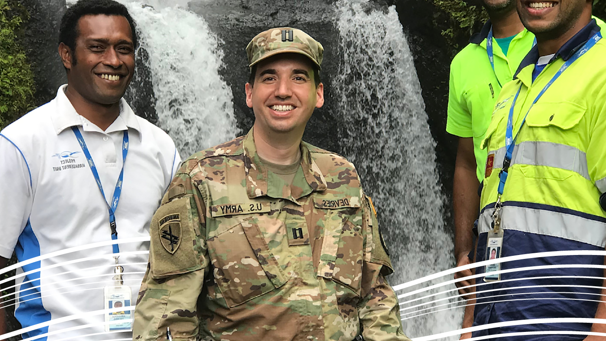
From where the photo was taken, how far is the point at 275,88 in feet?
8.44

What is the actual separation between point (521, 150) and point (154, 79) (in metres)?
7.13

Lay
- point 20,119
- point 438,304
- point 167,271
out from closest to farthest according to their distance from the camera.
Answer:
point 167,271 < point 20,119 < point 438,304

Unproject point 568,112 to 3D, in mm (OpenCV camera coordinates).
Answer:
(1033, -228, 2641)

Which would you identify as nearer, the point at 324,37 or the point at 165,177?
the point at 165,177

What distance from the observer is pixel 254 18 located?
10.4 meters

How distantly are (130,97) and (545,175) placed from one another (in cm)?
725

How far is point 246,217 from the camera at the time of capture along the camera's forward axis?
251 cm

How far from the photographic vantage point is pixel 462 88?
13.1 feet

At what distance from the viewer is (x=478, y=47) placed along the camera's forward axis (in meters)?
4.07

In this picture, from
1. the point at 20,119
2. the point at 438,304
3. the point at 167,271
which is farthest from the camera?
the point at 438,304

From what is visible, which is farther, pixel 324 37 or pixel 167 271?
pixel 324 37

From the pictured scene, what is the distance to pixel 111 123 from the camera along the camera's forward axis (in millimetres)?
3067

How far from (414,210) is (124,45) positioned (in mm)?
7279

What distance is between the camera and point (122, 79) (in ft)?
10.1

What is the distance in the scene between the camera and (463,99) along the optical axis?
3995mm

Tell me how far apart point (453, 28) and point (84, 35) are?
7.39 m

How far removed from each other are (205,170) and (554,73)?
152 cm

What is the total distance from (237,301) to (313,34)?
27.6 feet

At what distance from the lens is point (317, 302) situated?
2.46 meters

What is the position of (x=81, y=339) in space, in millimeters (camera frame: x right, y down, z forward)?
(-891, 679, 2672)

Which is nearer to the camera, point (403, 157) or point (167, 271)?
point (167, 271)

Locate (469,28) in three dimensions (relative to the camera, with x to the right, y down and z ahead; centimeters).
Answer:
(232, -198, 938)
